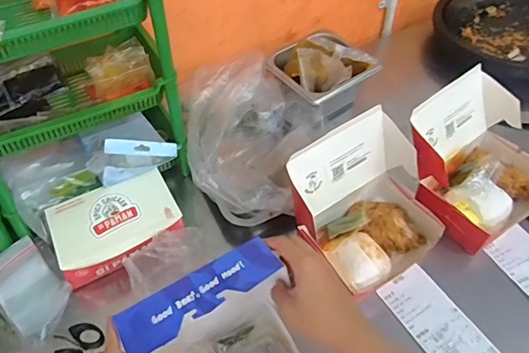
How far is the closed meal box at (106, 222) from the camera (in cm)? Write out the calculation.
Endpoints: (54, 253), (172, 196)
True span ~ 19.4 cm
Span in pixels = sqrt((172 - 54)**2 + (253 - 196)**2) = 131 px
Focal length ~ 460 px
Depth = focal length * true span / span in pixels = 460 * 19.4 / 131 = 68.1 cm
